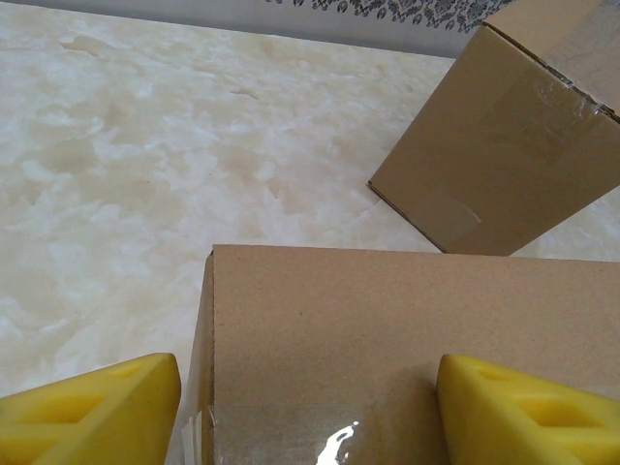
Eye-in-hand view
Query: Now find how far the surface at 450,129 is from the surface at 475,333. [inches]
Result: about 9in
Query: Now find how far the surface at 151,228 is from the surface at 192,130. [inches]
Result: about 4in
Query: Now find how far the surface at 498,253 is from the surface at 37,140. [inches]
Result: about 15in
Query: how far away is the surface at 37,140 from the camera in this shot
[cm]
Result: about 29cm
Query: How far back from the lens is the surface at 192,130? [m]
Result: about 0.34m
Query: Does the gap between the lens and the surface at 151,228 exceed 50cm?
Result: no
